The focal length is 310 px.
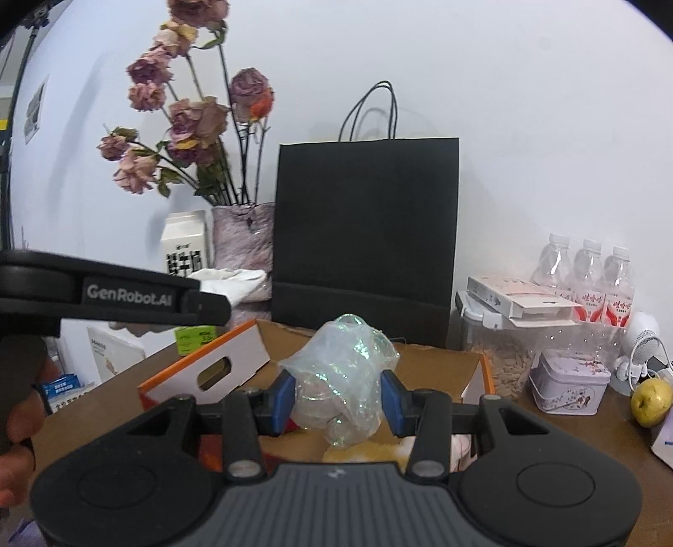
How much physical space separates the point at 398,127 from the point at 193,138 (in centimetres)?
30.6

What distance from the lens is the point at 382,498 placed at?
0.048 m

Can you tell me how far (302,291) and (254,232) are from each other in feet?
0.370

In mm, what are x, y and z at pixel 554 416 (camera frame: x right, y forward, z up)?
(288, 324, -151)

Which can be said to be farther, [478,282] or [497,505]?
[478,282]

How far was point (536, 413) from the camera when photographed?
33.5cm

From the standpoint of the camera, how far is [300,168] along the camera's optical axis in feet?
1.306

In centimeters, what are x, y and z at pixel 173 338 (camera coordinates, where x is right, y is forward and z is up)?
(-43.5, 74.5, -9.2)

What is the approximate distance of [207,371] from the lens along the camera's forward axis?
1.210 ft

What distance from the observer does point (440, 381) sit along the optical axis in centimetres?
38.2

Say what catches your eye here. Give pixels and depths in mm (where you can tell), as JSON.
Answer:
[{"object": "tin", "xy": [568, 383], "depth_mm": 312}, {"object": "box", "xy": [248, 353], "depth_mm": 431}, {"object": "pear", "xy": [650, 400]}, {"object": "crinkled clear plastic bag", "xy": [343, 370]}]

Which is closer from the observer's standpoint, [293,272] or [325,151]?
[325,151]

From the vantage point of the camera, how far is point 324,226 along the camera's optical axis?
0.406m

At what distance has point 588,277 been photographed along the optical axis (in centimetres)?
37.2

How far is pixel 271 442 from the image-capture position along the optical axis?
1.003 ft

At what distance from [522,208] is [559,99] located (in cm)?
20.5

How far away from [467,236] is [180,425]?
0.466m

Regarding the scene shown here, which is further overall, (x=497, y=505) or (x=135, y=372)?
(x=135, y=372)
